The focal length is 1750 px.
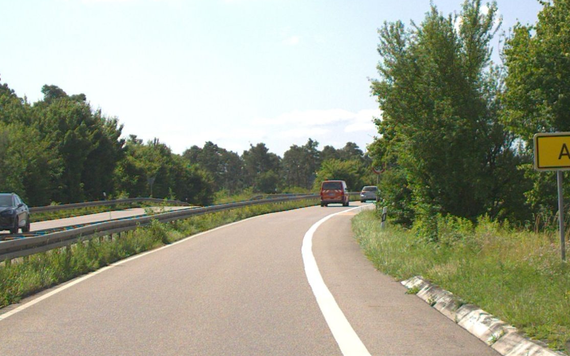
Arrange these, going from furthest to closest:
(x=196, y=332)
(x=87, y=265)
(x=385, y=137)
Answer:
1. (x=385, y=137)
2. (x=87, y=265)
3. (x=196, y=332)

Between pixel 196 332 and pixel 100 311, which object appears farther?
pixel 100 311

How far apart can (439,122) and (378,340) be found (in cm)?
2781

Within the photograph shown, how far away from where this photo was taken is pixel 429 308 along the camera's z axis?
2207 cm

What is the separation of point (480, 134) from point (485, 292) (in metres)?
23.9

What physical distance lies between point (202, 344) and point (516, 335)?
315cm

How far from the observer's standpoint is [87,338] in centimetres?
1840

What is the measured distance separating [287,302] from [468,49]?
22.2m

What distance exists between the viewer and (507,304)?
764 inches

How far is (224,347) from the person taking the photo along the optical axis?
17195 millimetres

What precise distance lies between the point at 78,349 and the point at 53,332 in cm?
231

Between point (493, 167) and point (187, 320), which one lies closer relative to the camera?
point (187, 320)

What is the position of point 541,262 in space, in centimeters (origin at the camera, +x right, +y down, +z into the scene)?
(381, 125, 2602)

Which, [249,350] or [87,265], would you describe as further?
[87,265]

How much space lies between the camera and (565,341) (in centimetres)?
1548

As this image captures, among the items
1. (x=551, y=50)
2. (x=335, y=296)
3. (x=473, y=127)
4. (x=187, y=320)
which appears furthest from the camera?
(x=473, y=127)

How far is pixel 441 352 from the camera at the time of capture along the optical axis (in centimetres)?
1655

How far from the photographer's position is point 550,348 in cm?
1525

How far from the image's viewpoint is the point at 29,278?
82.5 ft

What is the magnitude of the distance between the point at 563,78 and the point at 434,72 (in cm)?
1228

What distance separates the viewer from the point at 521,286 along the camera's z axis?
847 inches

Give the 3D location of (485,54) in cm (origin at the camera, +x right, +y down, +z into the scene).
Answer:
(517, -317, 4533)

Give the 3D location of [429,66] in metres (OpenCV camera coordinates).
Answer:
(3.77, -2.89, 45.69)
